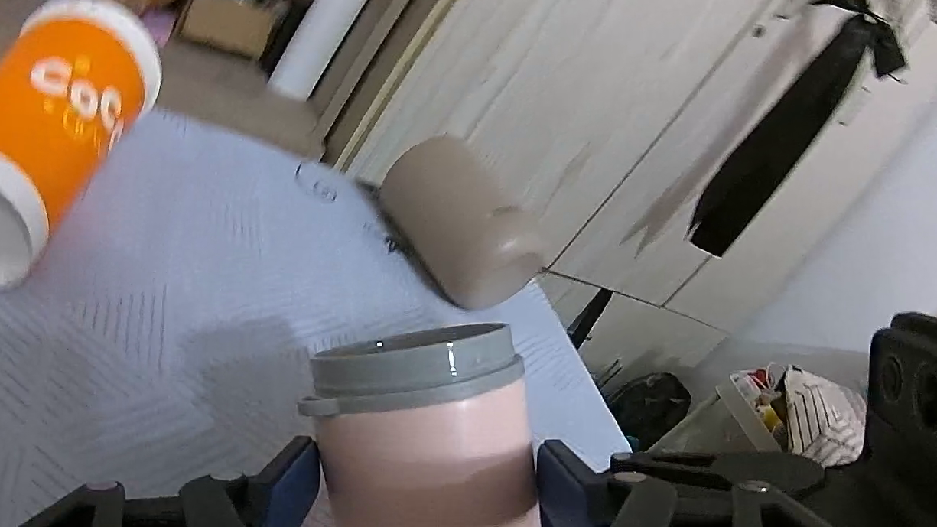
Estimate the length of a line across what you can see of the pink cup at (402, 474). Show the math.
Physical span ≈ 5.2 cm
Endpoints: (326, 483), (532, 459)
Apparent span = √((532 - 326)² + (483 - 459)²) = 207 px
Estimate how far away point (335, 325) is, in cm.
29.5
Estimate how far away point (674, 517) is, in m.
0.086
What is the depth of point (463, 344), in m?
0.129
